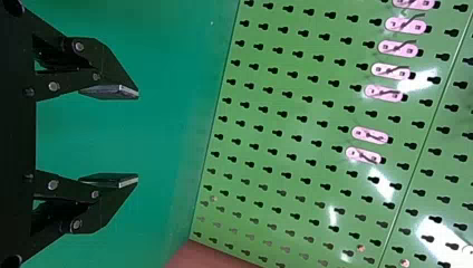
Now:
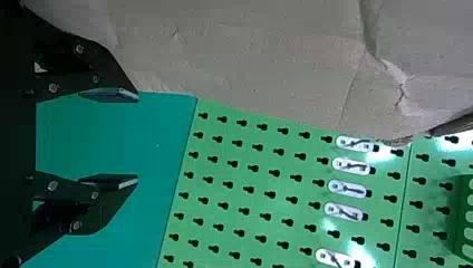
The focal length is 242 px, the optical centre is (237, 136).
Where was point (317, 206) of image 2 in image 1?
[358, 88]
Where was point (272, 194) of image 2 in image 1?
[315, 80]
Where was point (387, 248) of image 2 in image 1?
[422, 125]
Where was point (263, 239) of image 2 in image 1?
[304, 119]
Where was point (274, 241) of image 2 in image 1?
[315, 120]
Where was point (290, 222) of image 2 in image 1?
[331, 104]
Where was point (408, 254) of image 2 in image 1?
[441, 130]
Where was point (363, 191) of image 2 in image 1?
[406, 73]
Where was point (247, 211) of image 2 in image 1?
[290, 95]
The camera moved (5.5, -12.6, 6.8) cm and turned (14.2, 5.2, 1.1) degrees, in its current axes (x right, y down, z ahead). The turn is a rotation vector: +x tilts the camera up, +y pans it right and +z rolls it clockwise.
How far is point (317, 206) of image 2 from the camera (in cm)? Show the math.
Same point in image 1: (358, 88)
Lens distortion: small
Without the rotation = (358, 88) rotated by (-14.2, -5.2, -1.1) degrees = (329, 147)
Disparity in y = 147 - 206 = -59 px
Pixels from centre = 147 - 136 = 11 px
Depth = (focal length × move down - pixels from centre × move ahead) / disparity = (242 × (-12.6) - 11 × 6.8) / (-59) = (-3049.2 - 74.8) / (-59) = -3124 / (-59) = 52.9 cm
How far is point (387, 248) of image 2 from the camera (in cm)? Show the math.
Same point in image 1: (422, 125)
Lens distortion: small
Without the rotation = (422, 125) rotated by (-14.2, -5.2, -1.1) degrees = (392, 181)
Disparity in y = 181 - 248 = -67 px
Pixels from centre = 181 - 136 = 45 px
Depth = (focal length × move down - pixels from centre × move ahead) / disparity = (242 × (-12.6) - 45 × 6.8) / (-67) = (-3049.2 - 306) / (-67) = -3355.2 / (-67) = 50.1 cm
